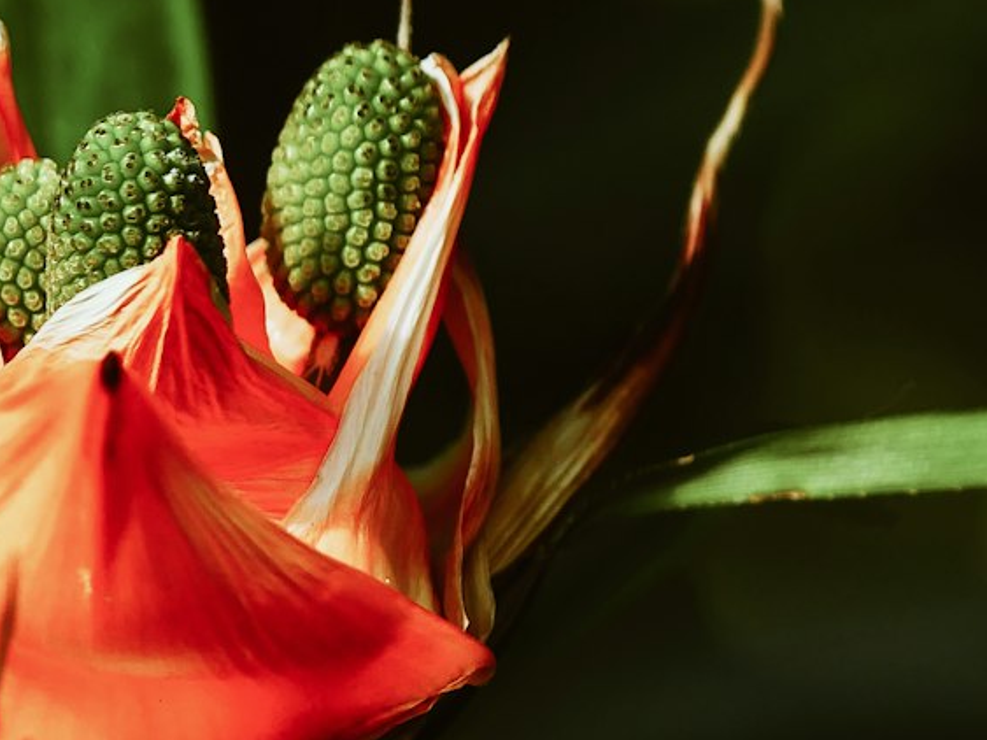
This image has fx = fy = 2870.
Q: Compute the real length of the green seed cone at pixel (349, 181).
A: 1.0 in, roughly.
